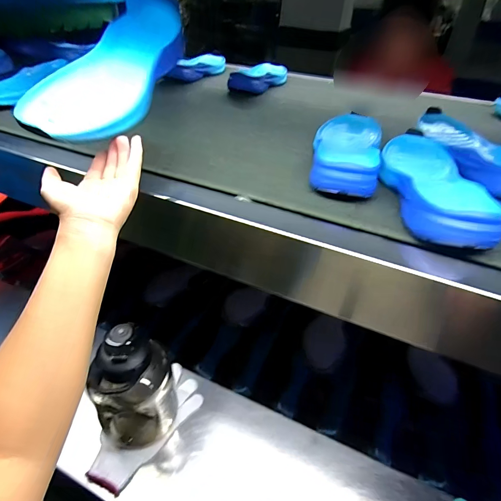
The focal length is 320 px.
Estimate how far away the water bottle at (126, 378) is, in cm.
51.9
